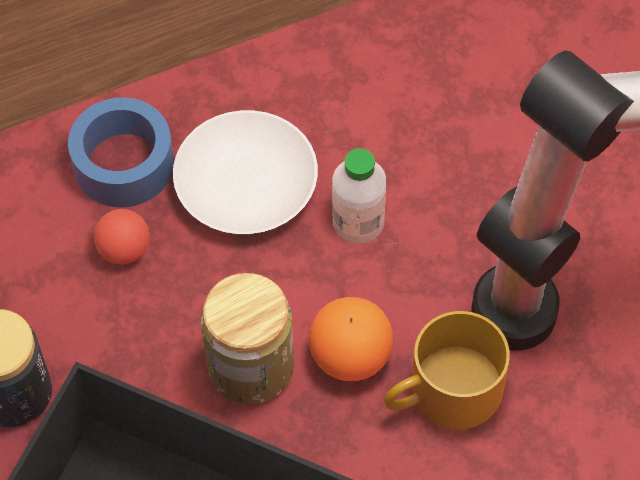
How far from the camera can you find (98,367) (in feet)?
5.923

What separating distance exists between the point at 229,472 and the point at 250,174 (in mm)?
344

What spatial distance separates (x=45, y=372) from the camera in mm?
1747

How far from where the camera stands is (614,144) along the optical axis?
1929 millimetres

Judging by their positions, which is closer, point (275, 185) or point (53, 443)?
point (53, 443)

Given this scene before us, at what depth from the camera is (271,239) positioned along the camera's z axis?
187.6cm

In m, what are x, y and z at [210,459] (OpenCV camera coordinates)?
(-0.105, 0.211, 1.724)

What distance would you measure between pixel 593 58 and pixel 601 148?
1.496ft

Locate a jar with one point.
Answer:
[248,338]

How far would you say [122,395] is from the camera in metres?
1.682

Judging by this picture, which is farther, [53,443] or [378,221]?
[378,221]

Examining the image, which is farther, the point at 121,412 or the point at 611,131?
the point at 121,412

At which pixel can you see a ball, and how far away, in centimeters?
(121, 236), 181.8 centimeters

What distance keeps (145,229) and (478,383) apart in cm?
37.3

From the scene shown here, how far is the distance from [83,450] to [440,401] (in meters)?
0.352

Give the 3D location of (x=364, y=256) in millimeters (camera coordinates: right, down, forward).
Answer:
(46, 17, 1865)

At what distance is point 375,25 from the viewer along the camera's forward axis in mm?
2009

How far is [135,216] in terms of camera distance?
6.017 feet

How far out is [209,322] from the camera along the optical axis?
1.686m
